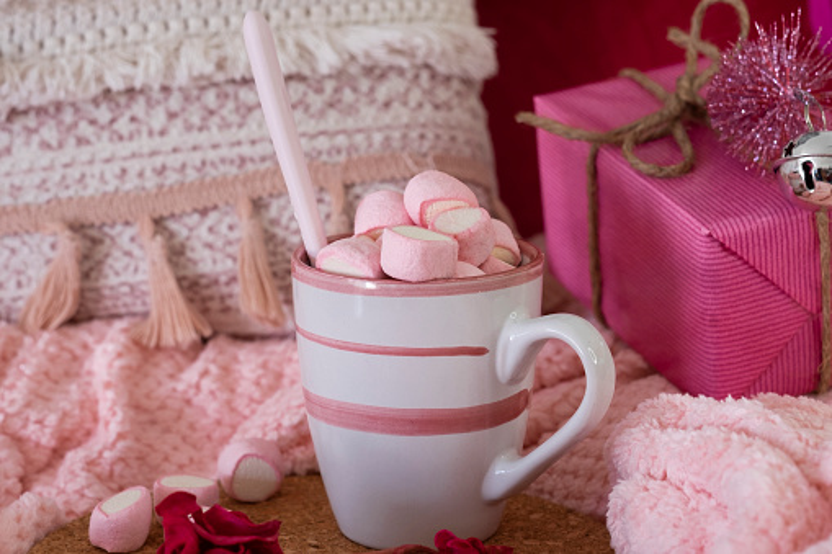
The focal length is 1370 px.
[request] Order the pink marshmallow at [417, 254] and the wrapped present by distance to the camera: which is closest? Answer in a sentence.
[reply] In the comparison between the pink marshmallow at [417, 254] and the wrapped present, the closer to the camera is the pink marshmallow.
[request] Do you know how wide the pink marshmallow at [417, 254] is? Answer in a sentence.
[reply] To fit around the pink marshmallow at [417, 254], the fingers should spread 2.6 centimetres.
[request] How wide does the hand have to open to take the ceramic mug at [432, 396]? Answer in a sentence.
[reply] The width of the ceramic mug at [432, 396] is 11.2 centimetres.
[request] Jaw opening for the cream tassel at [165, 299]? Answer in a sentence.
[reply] From the image, the width of the cream tassel at [165, 299] is estimated at 3.0 centimetres.
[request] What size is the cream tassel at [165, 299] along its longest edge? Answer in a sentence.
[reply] Physically, the cream tassel at [165, 299] is about 6.6 centimetres in length.
